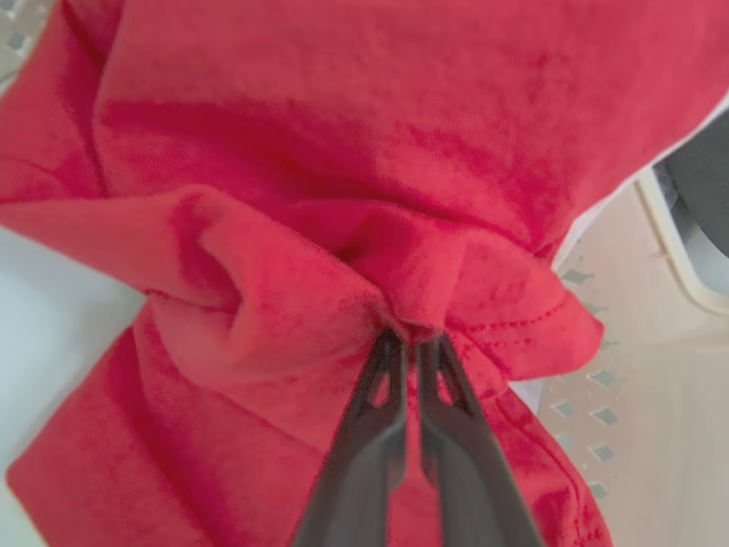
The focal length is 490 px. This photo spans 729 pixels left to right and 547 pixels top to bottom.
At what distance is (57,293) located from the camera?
0.139 m

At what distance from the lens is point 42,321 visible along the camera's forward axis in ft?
0.449

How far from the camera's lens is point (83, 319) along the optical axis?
14.2 cm

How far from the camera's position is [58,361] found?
0.138 meters

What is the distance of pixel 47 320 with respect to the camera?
0.137 metres
